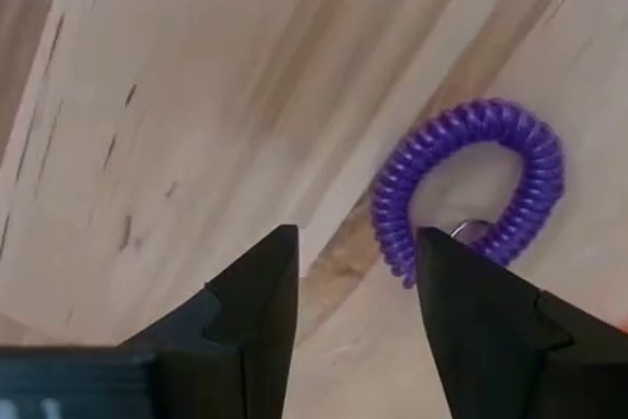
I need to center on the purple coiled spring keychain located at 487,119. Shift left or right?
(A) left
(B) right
B
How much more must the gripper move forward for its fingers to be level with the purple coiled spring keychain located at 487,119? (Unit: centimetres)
2.0 centimetres.
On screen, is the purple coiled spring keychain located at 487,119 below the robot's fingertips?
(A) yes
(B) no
B
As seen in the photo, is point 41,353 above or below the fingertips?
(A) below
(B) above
A
